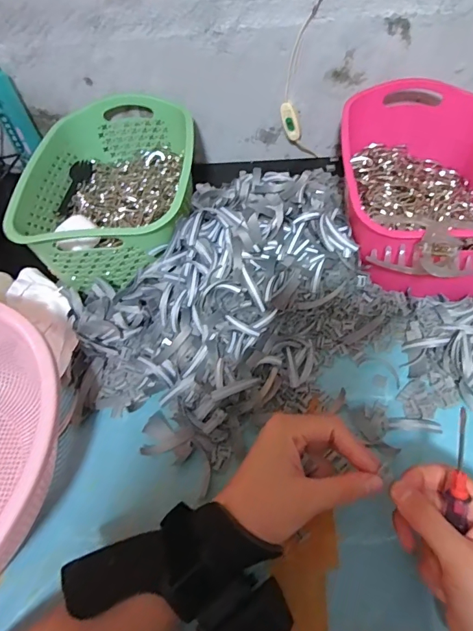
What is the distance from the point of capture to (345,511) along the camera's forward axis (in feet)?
1.26

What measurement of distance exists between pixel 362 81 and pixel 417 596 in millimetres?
568

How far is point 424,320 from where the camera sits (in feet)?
1.51

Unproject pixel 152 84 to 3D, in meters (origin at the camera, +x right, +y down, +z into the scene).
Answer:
(-0.119, -0.331, 0.581)

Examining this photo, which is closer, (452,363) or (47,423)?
(47,423)

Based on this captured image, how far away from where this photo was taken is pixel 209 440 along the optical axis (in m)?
0.42

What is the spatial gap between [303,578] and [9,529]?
21.4cm

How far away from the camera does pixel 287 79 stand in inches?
21.82

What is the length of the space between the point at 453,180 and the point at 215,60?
364 millimetres

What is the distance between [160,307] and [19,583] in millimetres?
249

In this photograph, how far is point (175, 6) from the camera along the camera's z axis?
483 millimetres

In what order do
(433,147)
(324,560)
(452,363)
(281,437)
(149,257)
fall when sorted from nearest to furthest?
(281,437) → (324,560) → (452,363) → (149,257) → (433,147)

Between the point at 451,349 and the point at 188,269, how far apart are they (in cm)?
28.5

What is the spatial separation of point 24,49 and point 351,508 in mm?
650

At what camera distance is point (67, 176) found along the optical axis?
0.59 metres

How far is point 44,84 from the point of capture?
0.59 metres

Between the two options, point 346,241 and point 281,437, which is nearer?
point 281,437

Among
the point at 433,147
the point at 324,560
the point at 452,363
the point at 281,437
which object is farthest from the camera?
the point at 433,147

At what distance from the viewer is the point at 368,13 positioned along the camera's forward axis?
47.8cm

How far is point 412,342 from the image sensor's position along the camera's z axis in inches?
17.98

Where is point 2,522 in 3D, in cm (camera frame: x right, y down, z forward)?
(-14.9, 12.9, 31.6)

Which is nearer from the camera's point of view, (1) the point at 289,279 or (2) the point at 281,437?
(2) the point at 281,437

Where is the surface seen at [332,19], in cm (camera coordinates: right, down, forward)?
(12.1, -37.2, 48.5)
